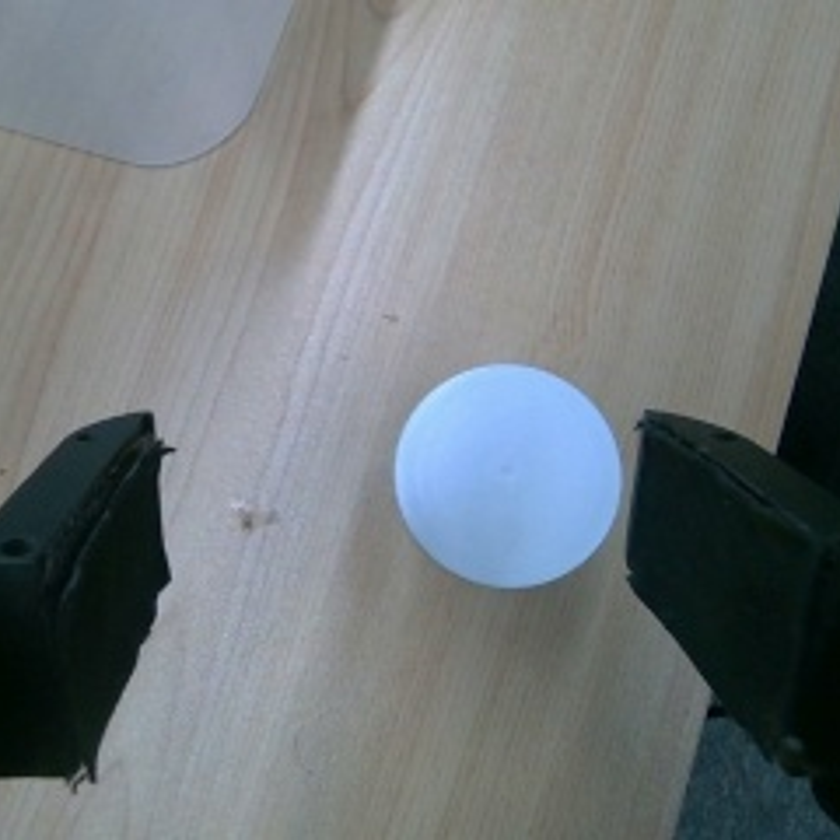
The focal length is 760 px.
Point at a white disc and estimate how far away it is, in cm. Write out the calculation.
Location: (505, 453)
Edge pixels: (397, 476), (621, 476)
Apparent span = 621 - 397 = 224 px
True span ≈ 4.0 cm
Depth = focal length * true span / apparent span = 760 * 4.0 / 224 = 13.6 cm
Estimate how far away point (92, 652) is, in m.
0.077
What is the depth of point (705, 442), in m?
0.092
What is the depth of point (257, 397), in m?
0.199
